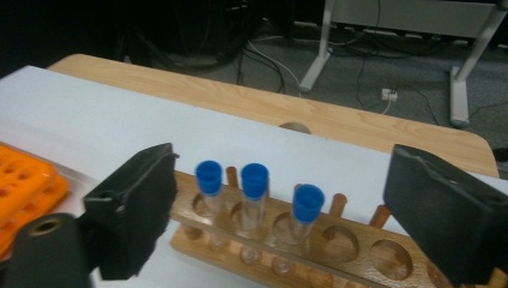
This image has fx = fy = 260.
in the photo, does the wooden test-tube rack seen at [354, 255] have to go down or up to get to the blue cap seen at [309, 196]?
Up.
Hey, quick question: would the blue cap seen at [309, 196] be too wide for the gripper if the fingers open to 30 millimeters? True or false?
False.
